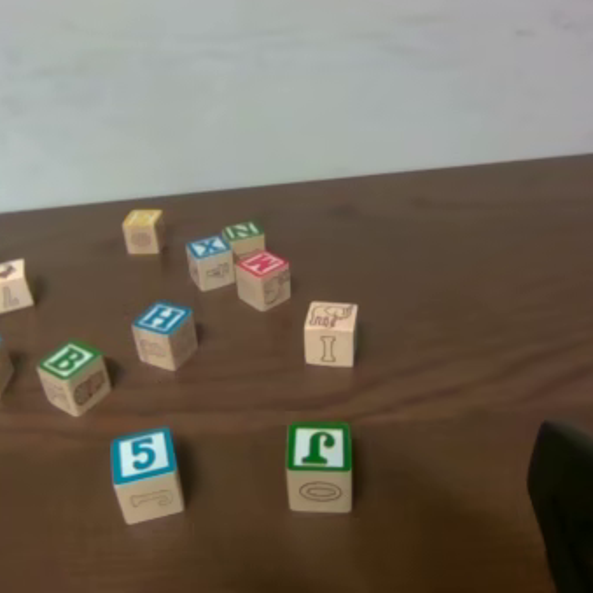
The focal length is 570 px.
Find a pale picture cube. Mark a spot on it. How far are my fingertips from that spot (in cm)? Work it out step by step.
Where the fingertips would meet: at (229, 483), depth ≈ 9.5 cm
Pale picture cube: at (70, 368), depth ≈ 33.8 cm
Forward = object depth - fingertip depth = 33.8 - 9.5 = 24.3 cm
Right of the fingertips ≈ -9.5 cm
Down from the fingertips ≈ 2.1 cm
Distance = √(forward² + right² + down²) = √(24.3² + (-9.5)² + 2.1²) = 26.2 cm
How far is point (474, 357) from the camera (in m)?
0.356
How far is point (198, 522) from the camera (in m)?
0.276
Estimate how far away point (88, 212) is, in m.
0.610
